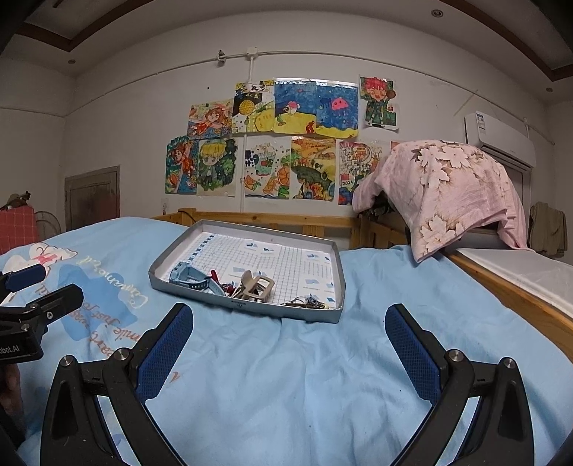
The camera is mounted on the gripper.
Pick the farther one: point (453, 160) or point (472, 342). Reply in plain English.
The farther one is point (453, 160).
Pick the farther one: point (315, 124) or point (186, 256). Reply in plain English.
The farther one is point (315, 124).
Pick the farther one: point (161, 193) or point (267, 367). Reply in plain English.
The farther one is point (161, 193).
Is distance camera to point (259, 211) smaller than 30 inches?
No.
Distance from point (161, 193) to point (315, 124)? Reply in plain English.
It comes to 42.2 inches.
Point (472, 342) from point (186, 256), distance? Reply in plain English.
About 20.8 inches, straight-line.
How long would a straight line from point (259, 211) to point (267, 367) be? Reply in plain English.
It's about 45.2 inches.
